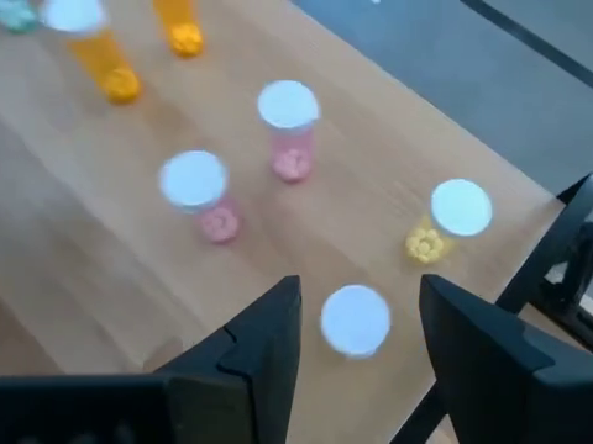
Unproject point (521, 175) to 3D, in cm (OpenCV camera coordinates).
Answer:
(14.1, -2.9, 23.8)

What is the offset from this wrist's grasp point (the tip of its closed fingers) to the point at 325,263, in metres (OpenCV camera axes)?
(-0.003, 0.005, 0.115)

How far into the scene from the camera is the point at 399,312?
0.21m

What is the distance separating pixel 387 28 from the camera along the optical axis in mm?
1559

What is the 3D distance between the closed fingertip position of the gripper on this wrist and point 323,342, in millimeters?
110

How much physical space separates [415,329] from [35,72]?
28.5 centimetres

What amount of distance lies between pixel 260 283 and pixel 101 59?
15.1cm

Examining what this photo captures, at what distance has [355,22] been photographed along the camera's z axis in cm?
157.0

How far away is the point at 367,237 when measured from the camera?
228mm

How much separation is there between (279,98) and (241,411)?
0.514ft

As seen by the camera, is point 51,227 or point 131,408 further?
point 51,227

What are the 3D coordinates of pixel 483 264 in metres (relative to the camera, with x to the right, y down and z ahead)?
(0.107, 0.024, 0.220)

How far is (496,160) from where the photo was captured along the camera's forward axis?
242mm

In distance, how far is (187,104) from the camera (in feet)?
0.85

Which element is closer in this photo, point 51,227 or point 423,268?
point 423,268

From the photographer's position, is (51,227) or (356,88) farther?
(51,227)

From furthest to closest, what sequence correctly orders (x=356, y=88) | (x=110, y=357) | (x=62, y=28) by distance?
(x=110, y=357) > (x=356, y=88) > (x=62, y=28)

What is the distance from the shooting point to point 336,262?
224mm

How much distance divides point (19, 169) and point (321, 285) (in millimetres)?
355

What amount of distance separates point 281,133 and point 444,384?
5.21 inches

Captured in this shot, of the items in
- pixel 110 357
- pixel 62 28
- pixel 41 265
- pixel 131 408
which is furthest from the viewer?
pixel 41 265

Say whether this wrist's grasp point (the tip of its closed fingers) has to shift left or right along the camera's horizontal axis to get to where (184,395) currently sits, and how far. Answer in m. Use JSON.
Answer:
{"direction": "left", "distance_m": 0.030}

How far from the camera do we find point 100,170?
0.24m

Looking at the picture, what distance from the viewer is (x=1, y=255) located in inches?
15.08

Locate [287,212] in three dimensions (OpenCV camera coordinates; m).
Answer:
(-0.005, -0.005, 0.234)

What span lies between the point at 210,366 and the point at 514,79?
1.74 m

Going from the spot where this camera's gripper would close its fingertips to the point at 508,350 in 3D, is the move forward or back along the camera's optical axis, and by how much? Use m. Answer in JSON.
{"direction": "back", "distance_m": 0.045}
